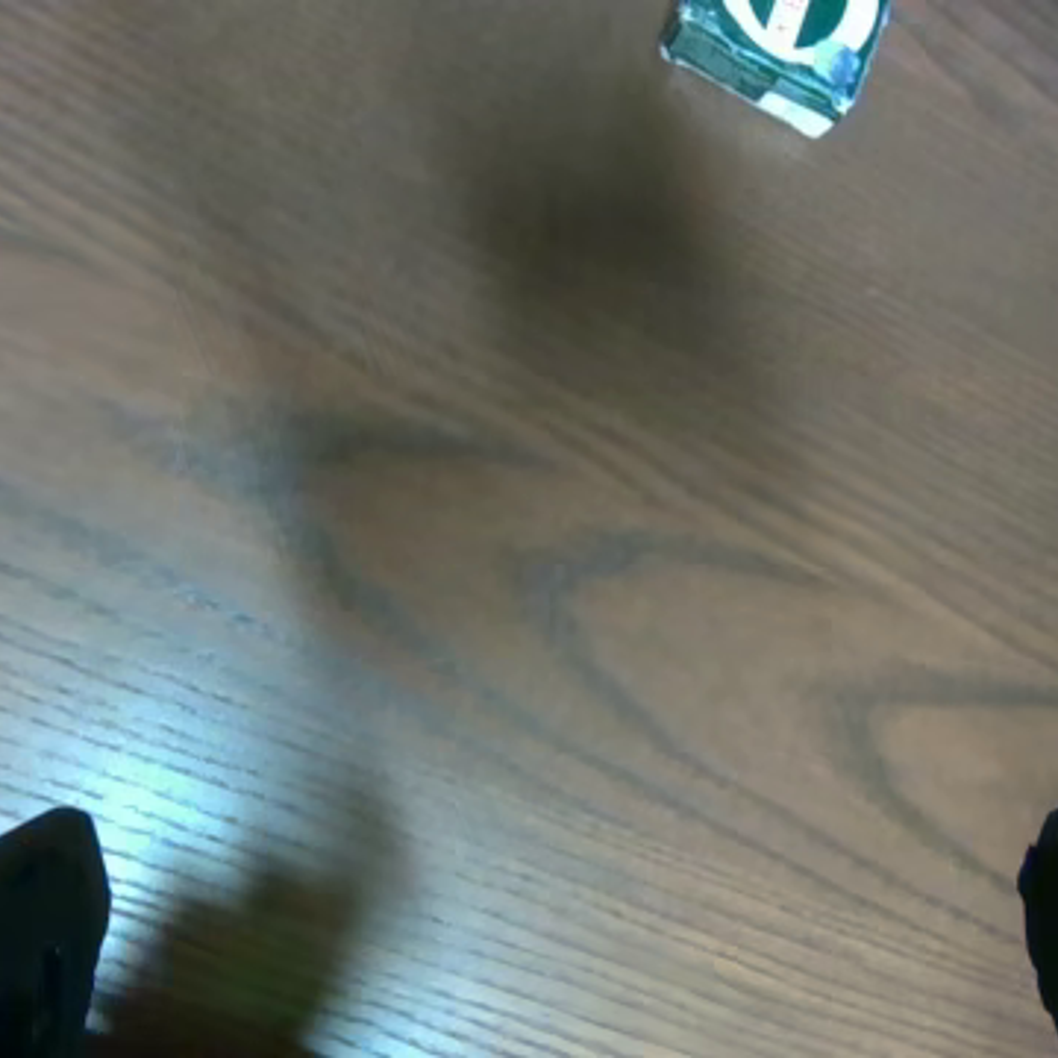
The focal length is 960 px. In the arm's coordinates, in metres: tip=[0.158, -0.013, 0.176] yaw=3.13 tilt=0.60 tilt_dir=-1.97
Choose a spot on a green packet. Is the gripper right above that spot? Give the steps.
Green packet: at (780, 48)
Going straight down, the gripper lands at: (391, 705)
Error right in the picture ≈ 0.111 m
Error up in the picture ≈ 0.199 m
Picture right, in the arm's axes = (cos(yaw), sin(yaw)) = (cos(3.13), sin(3.13)) = (-1.000, 0.012)
Picture up, in the arm's axes = (-sin(yaw), cos(yaw)) = (-0.012, -1.000)
Move = error right × picture right + error up × picture up = 0.111 × (-1.000, 0.012) + 0.199 × (-0.012, -1.000) = (-0.113, -0.198) m
Target = tip + move = (0.158, -0.013) + (-0.113, -0.198) = (0.045, -0.211) m
Distance to move = √((-0.113)² + (-0.198)²) = 0.228 m
Lined up (within 0.02 m)? 0.228 ≥ 0.02, so no
